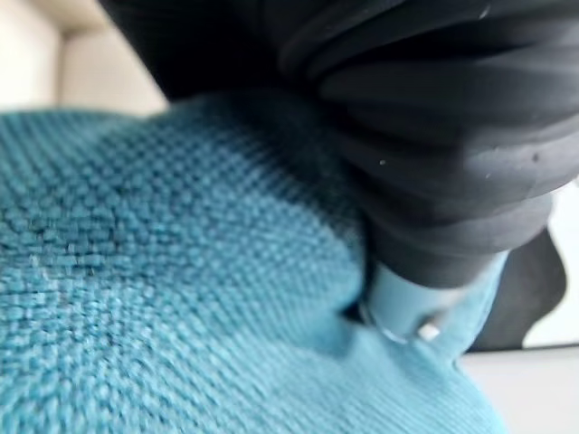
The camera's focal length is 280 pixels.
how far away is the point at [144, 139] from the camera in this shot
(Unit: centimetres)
approximately 7.0 centimetres
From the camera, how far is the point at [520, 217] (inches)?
approximately 2.9 inches
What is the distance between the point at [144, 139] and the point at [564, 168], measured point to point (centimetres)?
approximately 9.8 centimetres
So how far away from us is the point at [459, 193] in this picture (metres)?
approximately 0.065 metres
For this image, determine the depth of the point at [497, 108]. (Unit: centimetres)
approximately 5.4 centimetres
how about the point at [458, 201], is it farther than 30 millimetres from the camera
yep
